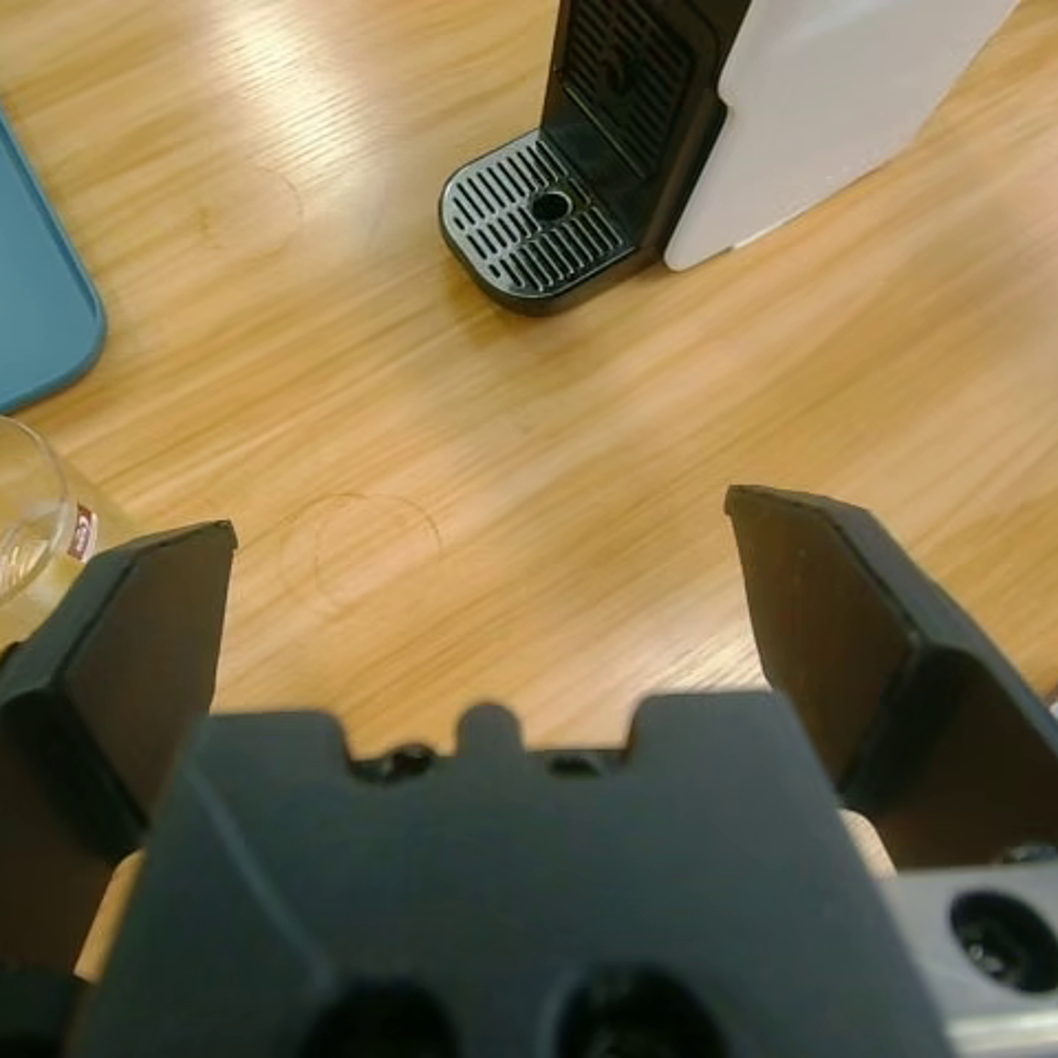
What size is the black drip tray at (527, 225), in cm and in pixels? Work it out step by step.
Real size ≈ 8.9 cm
Opposite edges: (472, 160), (583, 295)
Apparent size = √((583 - 472)² + (295 - 160)²) = 175 px
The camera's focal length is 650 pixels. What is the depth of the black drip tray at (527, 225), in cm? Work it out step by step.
Depth = focal length · real size / apparent size = 650 · 8.9 / 175 = 33.1 cm
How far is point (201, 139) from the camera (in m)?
0.351
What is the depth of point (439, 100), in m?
0.368
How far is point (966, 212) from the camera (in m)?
0.374
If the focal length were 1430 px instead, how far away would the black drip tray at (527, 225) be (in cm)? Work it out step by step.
Depth = focal length · real size / apparent size = 1430 · 8.9 / 175 = 72.7 cm
